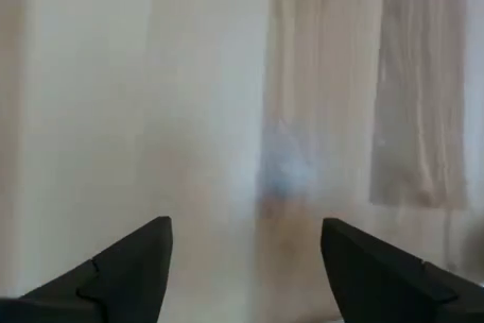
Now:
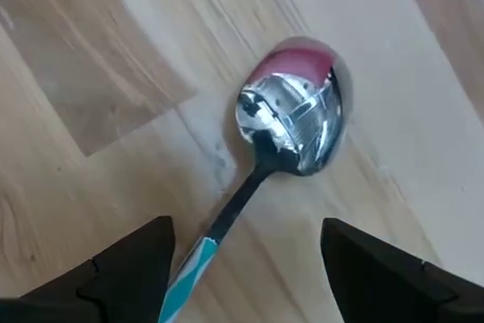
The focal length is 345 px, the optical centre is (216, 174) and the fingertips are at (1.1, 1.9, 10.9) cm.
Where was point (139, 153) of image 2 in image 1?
[403, 224]
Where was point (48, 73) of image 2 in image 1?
[384, 133]
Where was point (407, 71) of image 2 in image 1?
out of view
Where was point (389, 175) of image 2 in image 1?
out of view
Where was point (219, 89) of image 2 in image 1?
out of view
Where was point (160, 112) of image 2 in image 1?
[436, 206]
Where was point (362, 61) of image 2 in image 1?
out of view
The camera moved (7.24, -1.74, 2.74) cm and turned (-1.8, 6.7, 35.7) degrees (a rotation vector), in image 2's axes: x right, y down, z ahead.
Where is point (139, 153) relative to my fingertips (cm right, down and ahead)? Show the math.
In image 1: (403, 224)
Lens distortion: small
With the camera's turn undone = (403, 224) rotated by (1.8, -6.7, -35.7) degrees = (347, 111)
Disparity in x = 347 - 139 = 208 px
Pixels from centre = 347 - 216 = 131 px
Depth = (focal length * move right - pixels from centre * move ahead) / disparity = (345 * 7.24 - 131 * 2.74) / 208 = (2497.8 - 358.94) / 208 = 2138.86 / 208 = 10.3 cm
Right of the camera = (x - centre x) * depth / focal length = (139 - 216) * 10.3 / 345 = -2.3 cm
Down from the camera = (y - centre y) * depth / focal length = (153 - 174) * 10.3 / 345 = -0.6 cm
From the fingertips = (right, down, depth) - fingertips = (-2.3, -0.6, 10.3) - (1.1, 1.9, 10.9) = (-3.4, -2.5, -0.6) cm
Between the fingers? no
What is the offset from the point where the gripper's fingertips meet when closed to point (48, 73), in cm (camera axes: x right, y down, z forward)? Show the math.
In image 1: (384, 133)
Lens distortion: small
With the camera's turn undone = (384, 133) rotated by (1.8, -6.7, -35.7) degrees = (284, 49)
Disparity in x = 284 - 48 = 236 px
Pixels from centre = 284 - 216 = 68 px
Depth = (focal length * move right - pixels from centre * move ahead) / disparity = (345 * 7.24 - 68 * 2.74) / 236 = (2497.8 - 186.32) / 236 = 2311.48 / 236 = 9.8 cm
Right of the camera = (x - centre x) * depth / focal length = (48 - 216) * 9.8 / 345 = -4.8 cm
Down from the camera = (y - centre y) * depth / focal length = (73 - 174) * 9.8 / 345 = -2.9 cm
From the fingertips = (right, down, depth) - fingertips = (-4.8, -2.9, 9.8) - (1.1, 1.9, 10.9) = (-5.9, -4.8, -1.1) cm
Between the fingers? no
